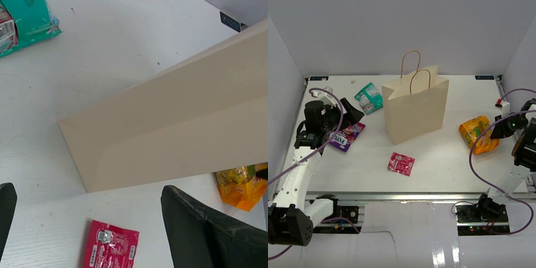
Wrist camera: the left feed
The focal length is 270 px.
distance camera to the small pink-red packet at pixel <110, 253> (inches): 16
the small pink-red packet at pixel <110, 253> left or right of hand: right
